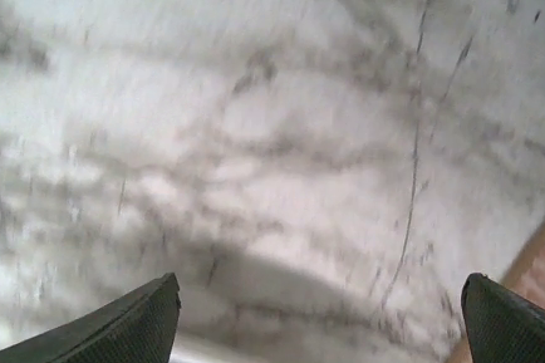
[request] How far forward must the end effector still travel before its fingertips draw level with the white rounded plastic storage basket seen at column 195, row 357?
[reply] About 0.7 in
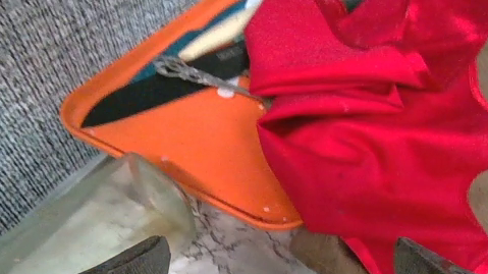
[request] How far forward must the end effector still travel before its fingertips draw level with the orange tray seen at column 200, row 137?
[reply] About 5.9 in
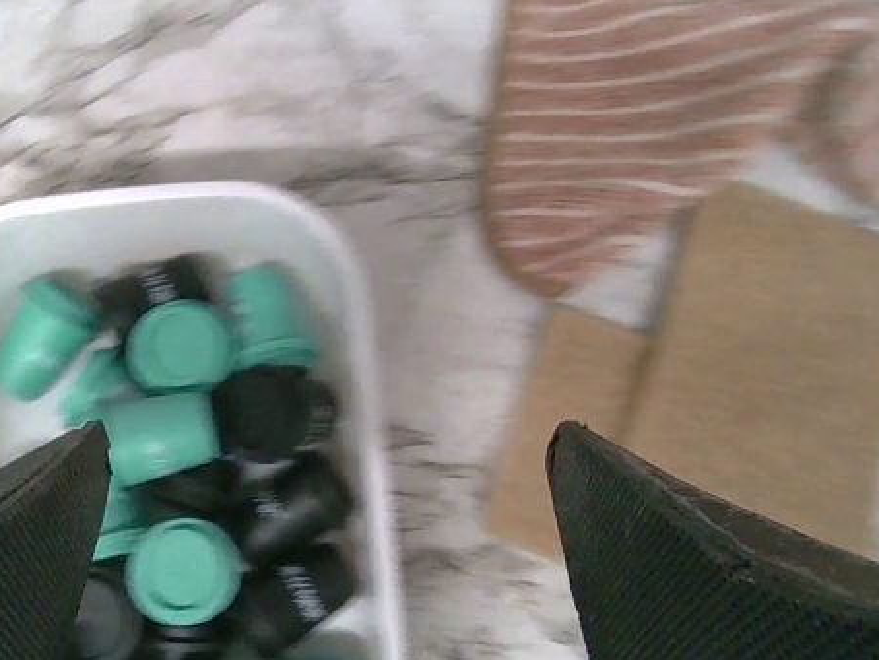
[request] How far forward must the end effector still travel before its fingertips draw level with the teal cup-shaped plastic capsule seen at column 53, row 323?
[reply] About 4.5 in
